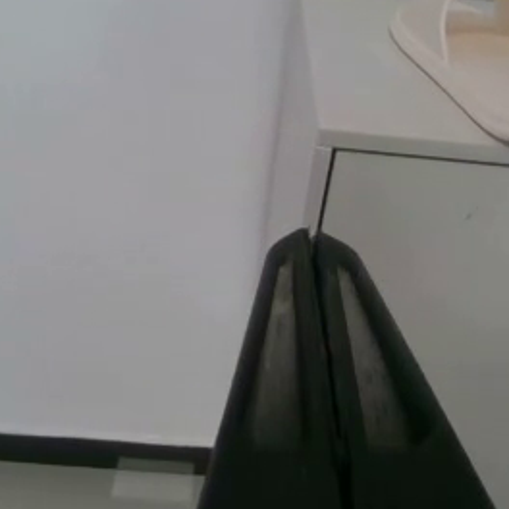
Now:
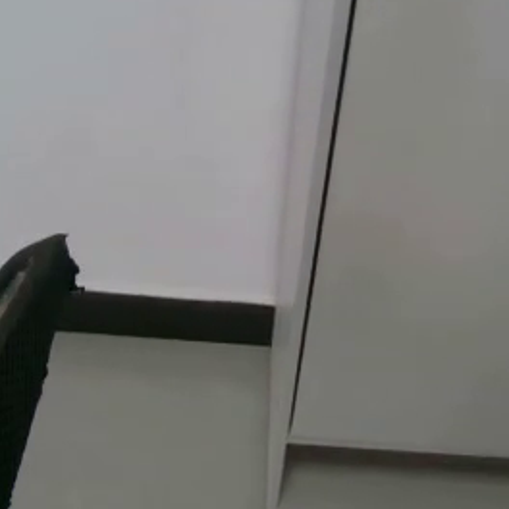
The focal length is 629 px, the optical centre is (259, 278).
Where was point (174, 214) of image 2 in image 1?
[150, 389]
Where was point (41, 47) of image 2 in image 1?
[37, 277]
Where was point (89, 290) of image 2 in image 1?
[75, 439]
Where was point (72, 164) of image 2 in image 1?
[62, 355]
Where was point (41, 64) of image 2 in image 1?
[37, 289]
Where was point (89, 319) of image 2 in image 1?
[74, 458]
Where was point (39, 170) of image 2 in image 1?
[33, 357]
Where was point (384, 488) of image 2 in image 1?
out of view
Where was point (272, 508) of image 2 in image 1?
out of view
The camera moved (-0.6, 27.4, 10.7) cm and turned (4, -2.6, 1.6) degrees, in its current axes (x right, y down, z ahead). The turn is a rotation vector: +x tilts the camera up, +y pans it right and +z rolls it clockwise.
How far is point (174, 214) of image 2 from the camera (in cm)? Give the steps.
Match in image 1: (150, 389)
Lens distortion: small
With the camera's turn undone = (150, 389) rotated by (-4, 2.6, -1.6) degrees = (182, 437)
Disparity in y = 437 - 214 = 223 px
Pixels from centre = 437 - 278 = 159 px
Depth = (focal length * move down - pixels from centre * move ahead) / disparity = (629 * 27.4 - 159 * 10.7) / 223 = (17234.6 - 1701.3) / 223 = 15533.3 / 223 = 69.7 cm
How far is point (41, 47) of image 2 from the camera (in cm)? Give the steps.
Match in image 1: (37, 277)
Lens distortion: small
With the camera's turn undone = (37, 277) rotated by (-4, 2.6, -1.6) degrees = (69, 326)
Disparity in y = 326 - 47 = 279 px
Pixels from centre = 326 - 278 = 48 px
Depth = (focal length * move down - pixels from centre * move ahead) / disparity = (629 * 27.4 - 48 * 10.7) / 279 = (17234.6 - 513.6) / 279 = 16721 / 279 = 59.9 cm
